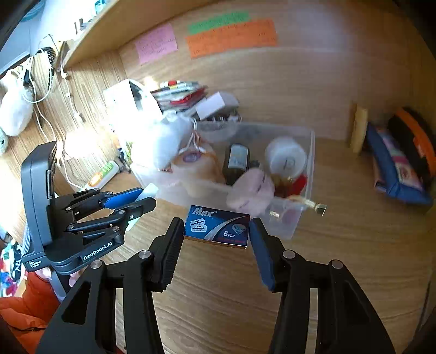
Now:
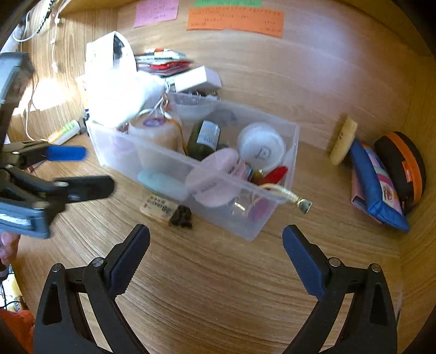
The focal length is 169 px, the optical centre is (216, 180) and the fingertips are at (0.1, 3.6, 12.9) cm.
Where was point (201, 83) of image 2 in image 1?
[220, 108]
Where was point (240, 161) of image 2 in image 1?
[266, 179]
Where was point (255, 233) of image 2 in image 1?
[291, 232]
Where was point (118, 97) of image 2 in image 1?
[155, 142]
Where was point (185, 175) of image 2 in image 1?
[226, 199]
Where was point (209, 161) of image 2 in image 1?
[240, 183]
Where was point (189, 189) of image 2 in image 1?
[230, 207]
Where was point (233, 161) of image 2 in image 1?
[259, 180]
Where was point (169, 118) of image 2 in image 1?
[204, 152]
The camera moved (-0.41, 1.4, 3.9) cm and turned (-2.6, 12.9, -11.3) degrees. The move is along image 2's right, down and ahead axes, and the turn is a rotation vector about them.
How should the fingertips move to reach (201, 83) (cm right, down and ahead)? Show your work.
In image 1: (220, 108)
Lens distortion: too large to triangulate
Depth ≈ 27.2 cm
Right of the camera ≈ -2.8 cm
Down from the camera ≈ -17.9 cm
From the fingertips = (right, down, depth) − fingertips = (-2.8, -17.9, 27.2) − (0.1, 3.6, 12.9) = (-2.9, -21.5, 14.3) cm
If I closed now, would that point be between the fingertips? no
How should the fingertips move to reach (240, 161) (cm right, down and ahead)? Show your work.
In image 1: (266, 179)
Lens distortion: small
Corrected for the turn = (266, 179) rotated by (2.6, -12.9, 11.3) degrees = (227, 177)
Disparity in y = 177 − 161 = 16 px
Pixels from centre = 177 − 180 = -3 px
Depth = (focal length × move down − pixels from centre × move ahead) ÷ disparity = (169 × 1.4 − (-3) × 3.9) ÷ 16 = (236.6 − (-11.7)) ÷ 16 = 248.3 ÷ 16 = 15.5 cm
Right of the camera = (x − centre x) × depth ÷ focal length = (240 − 216) × 15.5 ÷ 169 = 2.2 cm
Down from the camera = (y − centre y) × depth ÷ focal length = (161 − 180) × 15.5 ÷ 169 = -1.7 cm
From the fingertips = (right, down, depth) − fingertips = (2.2, -1.7, 15.5) − (0.1, 3.6, 12.9) = (2.1, -5.3, 2.6) cm
If I closed now, would that point be between the fingertips? no
